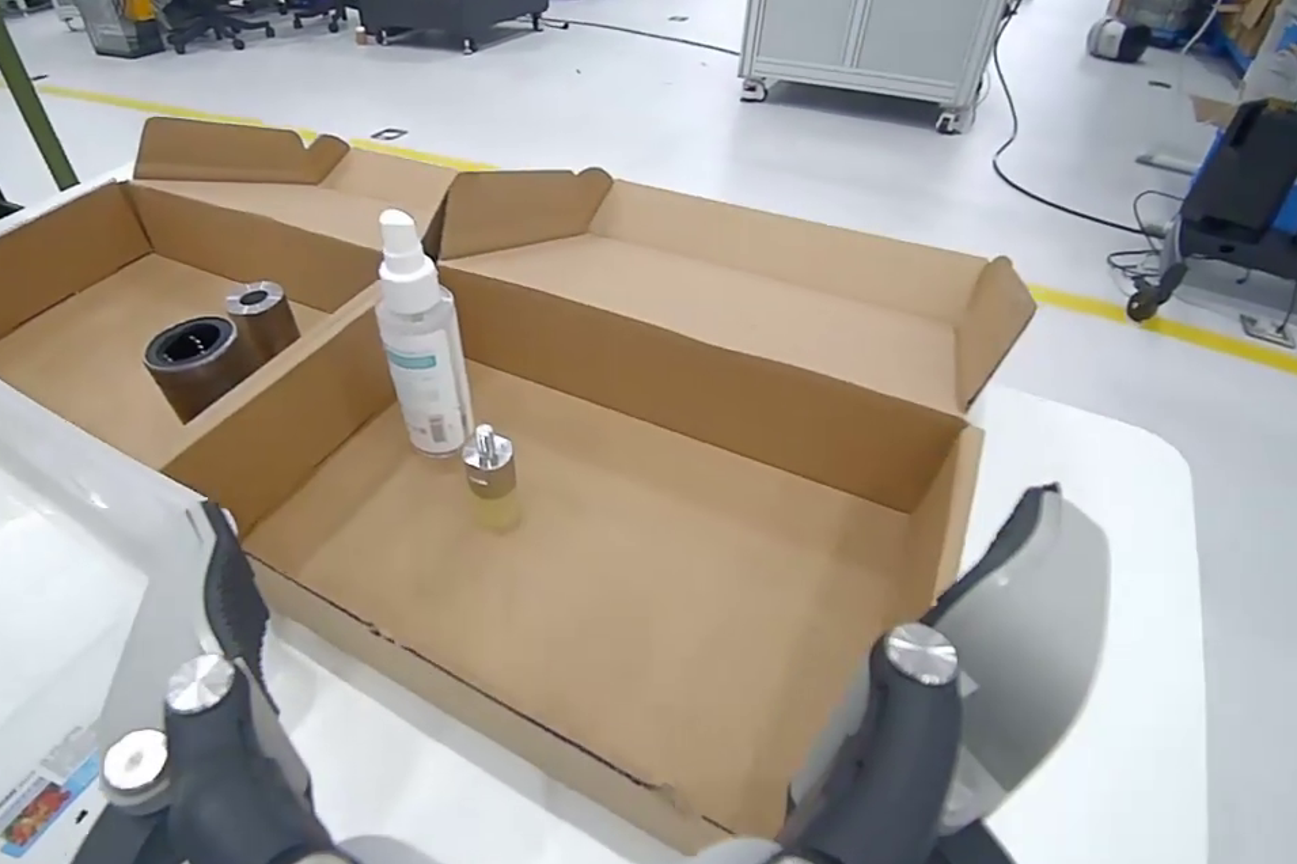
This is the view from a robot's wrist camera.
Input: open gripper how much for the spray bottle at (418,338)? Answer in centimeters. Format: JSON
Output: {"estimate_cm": 3.9}
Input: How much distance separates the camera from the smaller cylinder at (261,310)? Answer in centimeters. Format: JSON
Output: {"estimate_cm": 36.9}
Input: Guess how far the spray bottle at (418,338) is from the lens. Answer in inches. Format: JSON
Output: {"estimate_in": 12.7}
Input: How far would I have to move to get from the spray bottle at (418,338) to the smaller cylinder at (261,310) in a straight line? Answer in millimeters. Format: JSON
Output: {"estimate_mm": 113}
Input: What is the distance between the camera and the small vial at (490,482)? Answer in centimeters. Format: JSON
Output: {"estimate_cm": 32.7}
